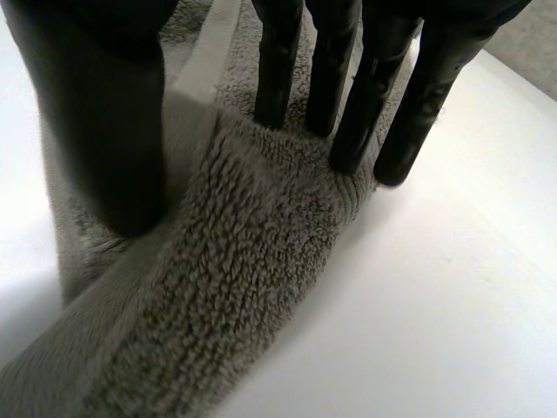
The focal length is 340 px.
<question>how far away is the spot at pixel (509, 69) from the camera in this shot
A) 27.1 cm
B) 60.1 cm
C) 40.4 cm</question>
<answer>B) 60.1 cm</answer>
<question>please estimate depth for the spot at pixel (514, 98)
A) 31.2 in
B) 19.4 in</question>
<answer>B) 19.4 in</answer>
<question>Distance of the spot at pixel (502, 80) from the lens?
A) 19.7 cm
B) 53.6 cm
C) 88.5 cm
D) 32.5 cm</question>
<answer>B) 53.6 cm</answer>
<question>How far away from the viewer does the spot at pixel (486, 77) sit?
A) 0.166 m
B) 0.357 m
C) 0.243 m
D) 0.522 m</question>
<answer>D) 0.522 m</answer>
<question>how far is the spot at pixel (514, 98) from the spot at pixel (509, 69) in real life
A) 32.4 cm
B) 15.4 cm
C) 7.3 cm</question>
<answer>B) 15.4 cm</answer>
